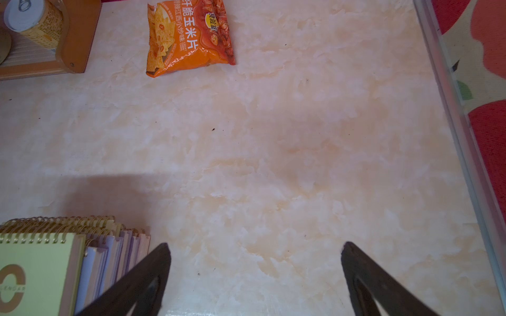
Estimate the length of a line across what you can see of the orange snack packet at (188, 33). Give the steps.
Actual size: about 13.5 cm
Edges: (149, 40), (228, 28)
Size in pixels = sqrt((228 - 149)^2 + (40 - 28)^2) = 80 px
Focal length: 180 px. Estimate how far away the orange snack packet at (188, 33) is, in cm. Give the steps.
Distance = focal length * actual size / size in pixels = 180 * 13.5 / 80 = 30.4 cm
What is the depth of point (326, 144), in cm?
25.7
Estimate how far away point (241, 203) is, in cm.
24.7
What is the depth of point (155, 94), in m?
0.314
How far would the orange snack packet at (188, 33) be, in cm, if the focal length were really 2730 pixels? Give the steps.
Distance = focal length * actual size / size in pixels = 2730 * 13.5 / 80 = 460.7 cm
